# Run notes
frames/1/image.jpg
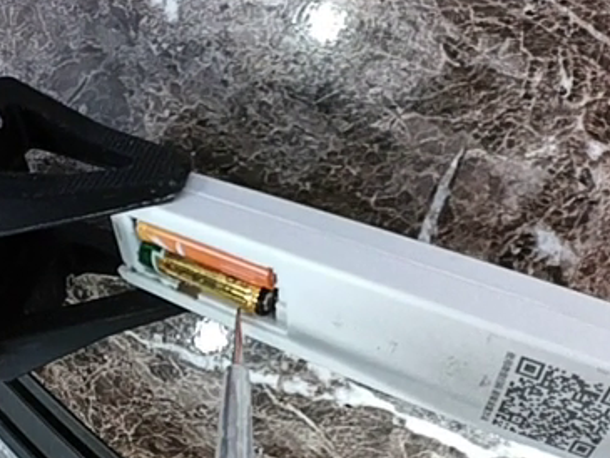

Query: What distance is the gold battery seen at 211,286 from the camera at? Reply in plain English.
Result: About 0.15 m from the camera.
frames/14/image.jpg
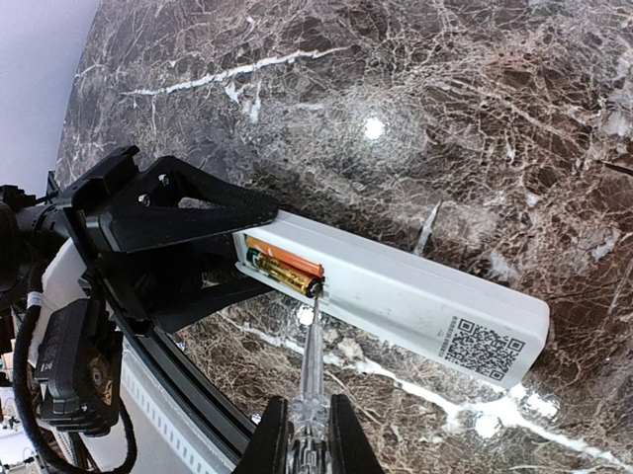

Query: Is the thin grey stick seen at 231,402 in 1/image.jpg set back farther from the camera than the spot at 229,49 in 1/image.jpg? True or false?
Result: False.
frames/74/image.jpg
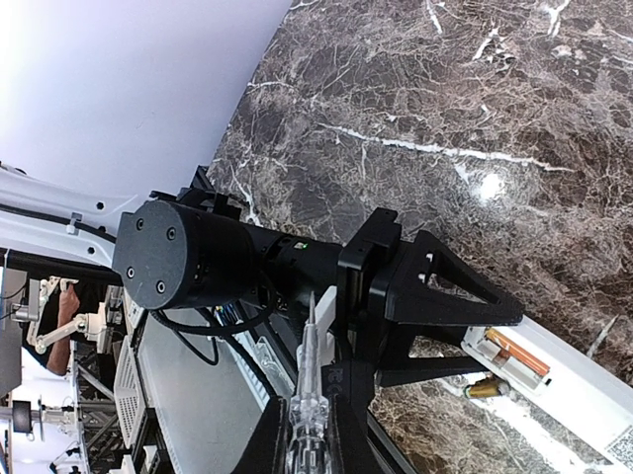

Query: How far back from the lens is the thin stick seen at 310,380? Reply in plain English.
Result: 0.10 m.
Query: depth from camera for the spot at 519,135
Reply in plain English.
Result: That's 0.21 m.
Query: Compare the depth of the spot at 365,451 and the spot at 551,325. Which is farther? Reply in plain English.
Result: It's the spot at 551,325.
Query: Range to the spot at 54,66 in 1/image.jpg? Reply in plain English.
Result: Around 0.24 m.
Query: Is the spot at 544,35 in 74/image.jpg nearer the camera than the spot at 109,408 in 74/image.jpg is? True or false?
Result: True.
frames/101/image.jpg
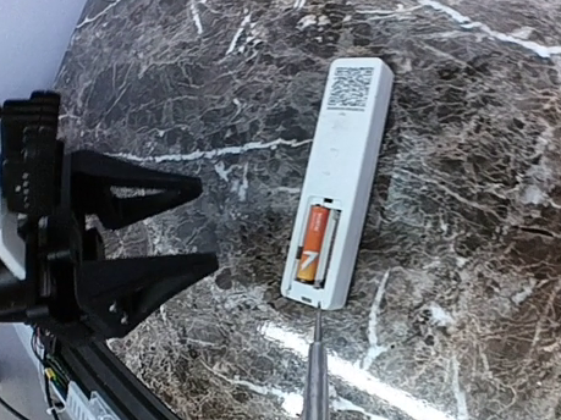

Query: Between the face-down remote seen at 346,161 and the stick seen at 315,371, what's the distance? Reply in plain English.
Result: Close to 0.14 m.
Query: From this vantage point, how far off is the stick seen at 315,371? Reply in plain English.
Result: Its depth is about 0.11 m.
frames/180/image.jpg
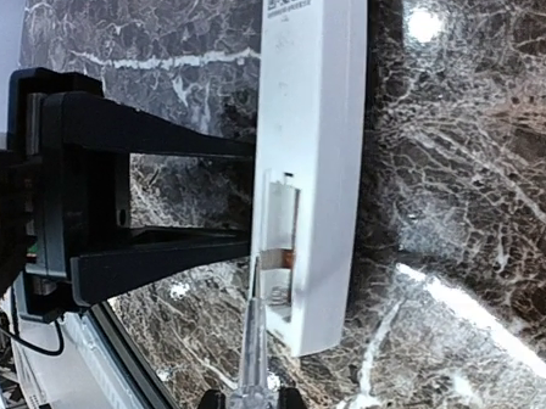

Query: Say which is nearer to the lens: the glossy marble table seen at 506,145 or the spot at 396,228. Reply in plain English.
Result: Looks like the glossy marble table seen at 506,145.
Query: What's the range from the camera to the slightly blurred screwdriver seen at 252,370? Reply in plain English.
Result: Around 0.10 m.
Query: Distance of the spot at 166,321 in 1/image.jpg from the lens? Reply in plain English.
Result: About 0.22 m.
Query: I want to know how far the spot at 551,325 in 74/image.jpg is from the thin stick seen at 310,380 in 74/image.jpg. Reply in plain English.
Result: That's roughly 0.17 m.
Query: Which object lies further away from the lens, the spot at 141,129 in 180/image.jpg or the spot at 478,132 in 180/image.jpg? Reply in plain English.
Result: the spot at 141,129 in 180/image.jpg
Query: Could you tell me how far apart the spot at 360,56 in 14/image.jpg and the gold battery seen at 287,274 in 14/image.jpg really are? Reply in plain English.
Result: Just about 0.12 m.
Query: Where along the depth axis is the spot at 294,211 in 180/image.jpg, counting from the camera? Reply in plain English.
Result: Maybe 0.13 m.
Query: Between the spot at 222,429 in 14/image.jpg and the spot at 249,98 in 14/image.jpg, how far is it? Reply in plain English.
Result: 0.24 m
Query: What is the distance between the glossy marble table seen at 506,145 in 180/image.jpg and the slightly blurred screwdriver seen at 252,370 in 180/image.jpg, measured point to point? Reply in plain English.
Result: Estimated: 0.09 m.
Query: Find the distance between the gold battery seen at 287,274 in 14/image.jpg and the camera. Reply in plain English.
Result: That's 0.15 m.
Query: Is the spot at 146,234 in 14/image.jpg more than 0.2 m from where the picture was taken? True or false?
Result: False.
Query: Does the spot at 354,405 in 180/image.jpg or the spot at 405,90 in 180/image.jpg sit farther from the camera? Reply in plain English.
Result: That's the spot at 354,405 in 180/image.jpg.
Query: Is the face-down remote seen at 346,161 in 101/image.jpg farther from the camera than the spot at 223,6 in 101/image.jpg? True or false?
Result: False.
